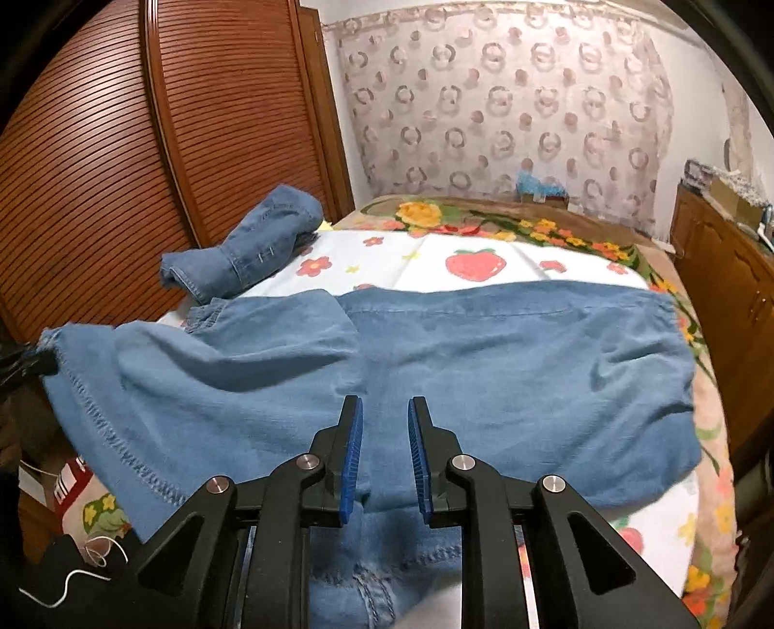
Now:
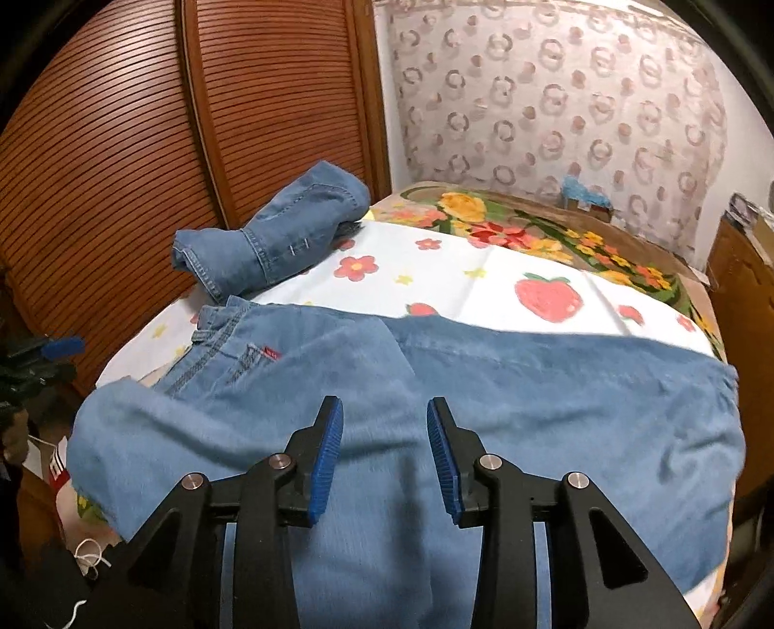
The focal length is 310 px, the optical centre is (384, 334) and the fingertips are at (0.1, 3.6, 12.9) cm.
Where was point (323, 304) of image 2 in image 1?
[288, 294]
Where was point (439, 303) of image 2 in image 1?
[379, 281]
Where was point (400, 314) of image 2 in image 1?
[348, 291]
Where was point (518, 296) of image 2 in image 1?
[448, 267]
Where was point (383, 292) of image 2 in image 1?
[335, 281]
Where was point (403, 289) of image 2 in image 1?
[352, 276]
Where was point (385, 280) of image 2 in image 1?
[337, 272]
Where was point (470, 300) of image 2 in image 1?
[404, 274]
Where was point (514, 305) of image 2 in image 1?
[442, 274]
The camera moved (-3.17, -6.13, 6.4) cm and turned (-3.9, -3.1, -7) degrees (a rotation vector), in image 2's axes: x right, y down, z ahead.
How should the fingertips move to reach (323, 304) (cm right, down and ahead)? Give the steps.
Same point in image 1: (288, 294)
Lens distortion: small
Without the rotation = (288, 294) rotated by (3.9, 3.1, 7) degrees = (312, 263)
Shift in y = 263 - 304 = -41 px
Pixels from centre = 263 - 334 = -71 px
Depth = (focal length × move down - pixels from centre × move ahead) / shift = (310 × (-6.13) - (-71) × 6.4) / (-41) = (-1900.3 - (-454.4)) / (-41) = -1445.9 / (-41) = 35.3 cm
Right of the camera = (x - centre x) × depth / focal length = (323 - 384) × 35.3 / 310 = -6.9 cm
Down from the camera = (y - centre y) × depth / focal length = (304 - 334) × 35.3 / 310 = -3.4 cm
Offset = (right, down, depth) - fingertips = (-6.9, -3.4, 35.3) - (0.1, 3.6, 12.9) = (-7.0, -7.0, 22.4) cm
Between the fingers? no
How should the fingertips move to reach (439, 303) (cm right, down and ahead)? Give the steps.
Same point in image 1: (379, 281)
Lens distortion: small
Without the rotation = (379, 281) rotated by (3.9, 3.1, 7) degrees = (404, 260)
Shift in y = 260 - 303 = -43 px
Pixels from centre = 260 - 334 = -74 px
Depth = (focal length × move down - pixels from centre × move ahead) / shift = (310 × (-6.13) - (-74) × 6.4) / (-43) = (-1900.3 - (-473.6)) / (-43) = -1426.7 / (-43) = 33.2 cm
Right of the camera = (x - centre x) × depth / focal length = (439 - 384) × 33.2 / 310 = 5.9 cm
Down from the camera = (y - centre y) × depth / focal length = (303 - 334) × 33.2 / 310 = -3.3 cm
Offset = (right, down, depth) - fingertips = (5.9, -3.3, 33.2) - (0.1, 3.6, 12.9) = (5.8, -6.9, 20.3) cm
Between the fingers? no
